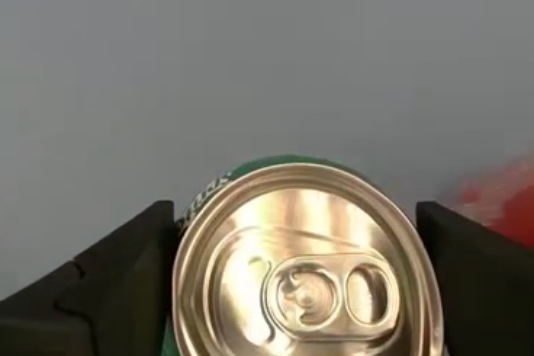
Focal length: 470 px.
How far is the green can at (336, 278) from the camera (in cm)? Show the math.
Physical size ≈ 5.3 cm
Opposite edges: (170, 278), (434, 278)
Size in pixels = 434 - 170 = 264 px
Depth = focal length * physical size / size in pixels = 470 * 5.3 / 264 = 9.4 cm
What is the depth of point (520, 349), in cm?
7.0
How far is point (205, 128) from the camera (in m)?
0.243
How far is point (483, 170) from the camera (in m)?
0.227
